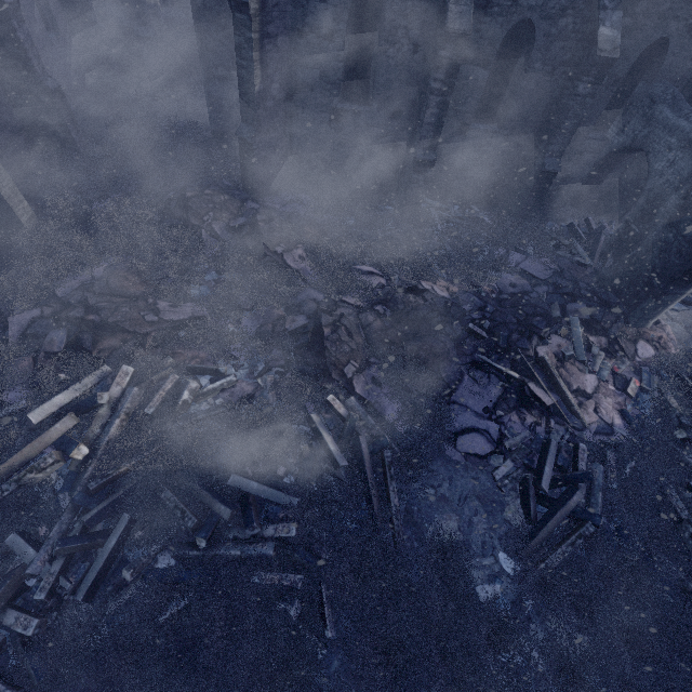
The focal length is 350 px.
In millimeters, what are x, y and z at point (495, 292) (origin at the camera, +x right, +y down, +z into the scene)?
(4382, -1566, 10125)

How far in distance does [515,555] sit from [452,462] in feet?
5.83

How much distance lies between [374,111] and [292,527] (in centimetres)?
1146

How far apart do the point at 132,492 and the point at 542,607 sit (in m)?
6.77

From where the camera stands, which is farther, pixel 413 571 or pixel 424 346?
pixel 424 346

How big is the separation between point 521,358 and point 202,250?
859 cm

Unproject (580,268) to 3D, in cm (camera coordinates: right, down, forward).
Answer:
(765, -253, 1130)

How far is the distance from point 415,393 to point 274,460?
3.17m

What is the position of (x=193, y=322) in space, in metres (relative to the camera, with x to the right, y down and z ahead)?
(-3.52, -0.53, 7.96)

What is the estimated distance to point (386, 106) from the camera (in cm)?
1057

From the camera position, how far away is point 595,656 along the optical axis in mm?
5168

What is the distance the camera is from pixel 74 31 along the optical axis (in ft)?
46.3

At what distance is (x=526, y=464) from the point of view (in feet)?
23.0

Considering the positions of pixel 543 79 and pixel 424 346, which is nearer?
pixel 424 346

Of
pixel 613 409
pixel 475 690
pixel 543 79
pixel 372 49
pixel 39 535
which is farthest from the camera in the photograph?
pixel 543 79

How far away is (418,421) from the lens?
7.26m

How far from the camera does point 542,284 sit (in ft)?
33.2

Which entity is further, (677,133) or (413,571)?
(677,133)

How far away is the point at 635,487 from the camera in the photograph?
264 inches

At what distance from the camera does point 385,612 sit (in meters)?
5.18

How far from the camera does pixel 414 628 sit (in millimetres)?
4996

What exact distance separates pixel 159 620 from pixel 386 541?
3.41 m

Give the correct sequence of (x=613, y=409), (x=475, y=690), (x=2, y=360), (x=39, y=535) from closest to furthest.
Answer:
(x=475, y=690)
(x=39, y=535)
(x=2, y=360)
(x=613, y=409)
